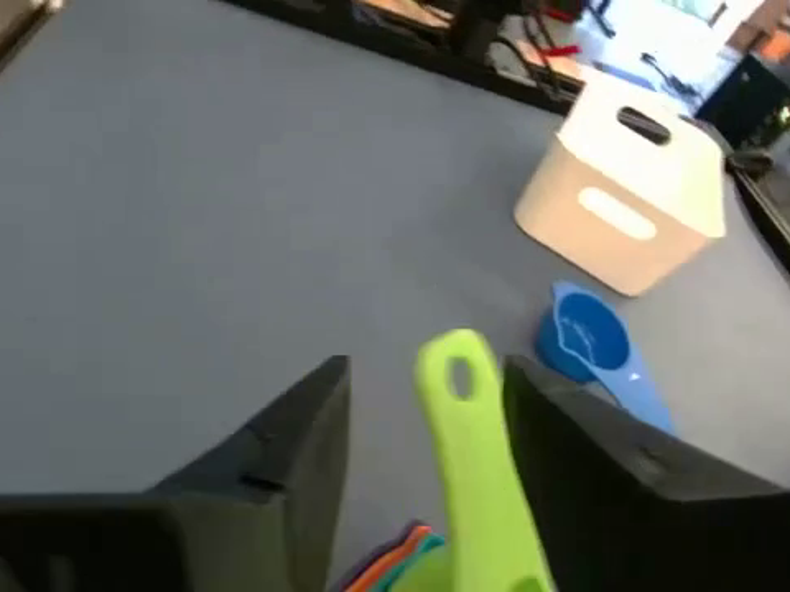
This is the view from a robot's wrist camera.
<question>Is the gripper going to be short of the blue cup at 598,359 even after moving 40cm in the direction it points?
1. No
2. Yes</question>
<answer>1</answer>
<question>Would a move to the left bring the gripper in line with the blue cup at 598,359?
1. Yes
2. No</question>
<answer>2</answer>
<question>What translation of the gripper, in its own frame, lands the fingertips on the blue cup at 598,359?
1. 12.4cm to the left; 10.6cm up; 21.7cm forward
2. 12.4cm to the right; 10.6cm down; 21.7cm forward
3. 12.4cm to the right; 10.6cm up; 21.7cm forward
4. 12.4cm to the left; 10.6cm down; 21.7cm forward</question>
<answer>2</answer>
